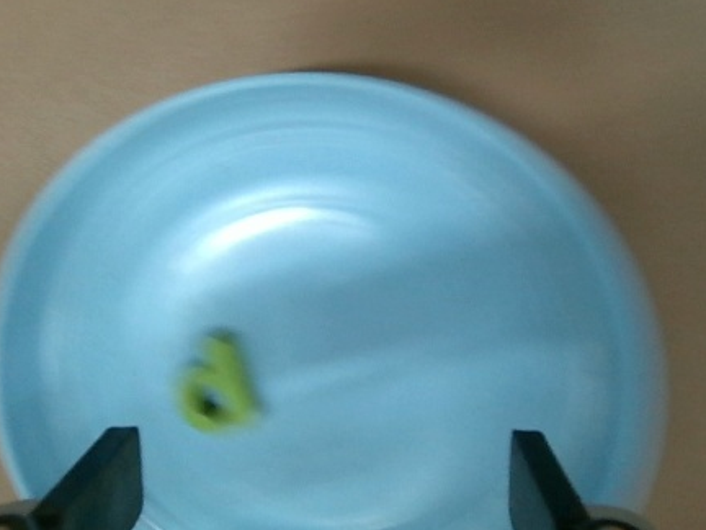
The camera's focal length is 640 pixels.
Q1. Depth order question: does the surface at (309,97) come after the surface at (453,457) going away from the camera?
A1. no

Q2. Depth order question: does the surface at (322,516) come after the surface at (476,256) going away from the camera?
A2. yes

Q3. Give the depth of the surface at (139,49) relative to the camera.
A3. 7.6 inches

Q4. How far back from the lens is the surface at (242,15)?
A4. 7.4 inches

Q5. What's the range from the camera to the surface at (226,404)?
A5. 8.5 inches

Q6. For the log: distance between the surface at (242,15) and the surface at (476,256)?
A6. 4.1 inches

